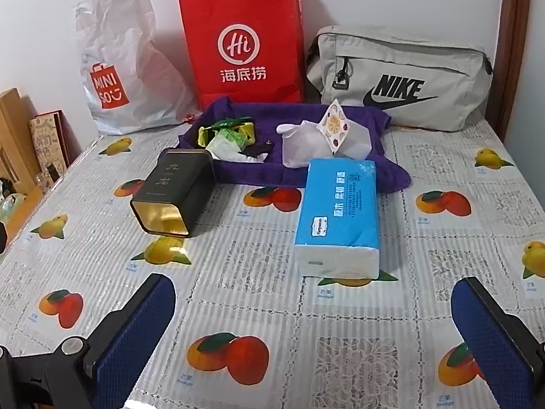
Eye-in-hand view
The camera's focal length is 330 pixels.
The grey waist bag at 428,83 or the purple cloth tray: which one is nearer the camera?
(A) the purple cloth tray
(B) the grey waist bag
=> A
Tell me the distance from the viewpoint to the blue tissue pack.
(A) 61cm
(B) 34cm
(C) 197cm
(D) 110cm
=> B
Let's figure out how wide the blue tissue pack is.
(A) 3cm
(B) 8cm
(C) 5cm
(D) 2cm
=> B
